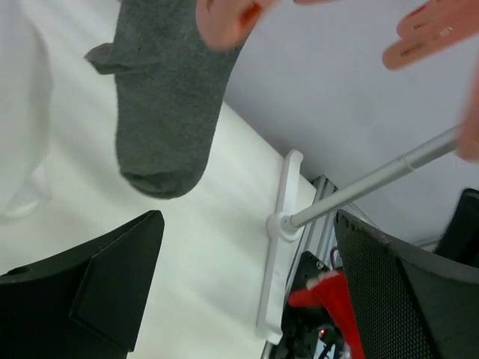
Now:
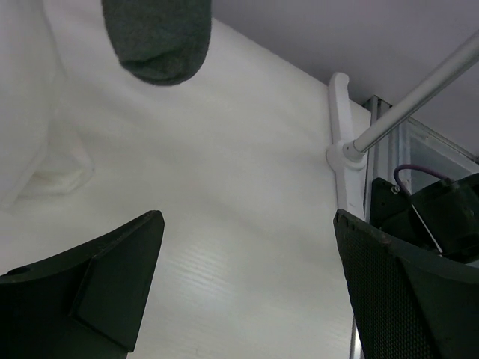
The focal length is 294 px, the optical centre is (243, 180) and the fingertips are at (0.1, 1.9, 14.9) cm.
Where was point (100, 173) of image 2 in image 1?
[55, 202]
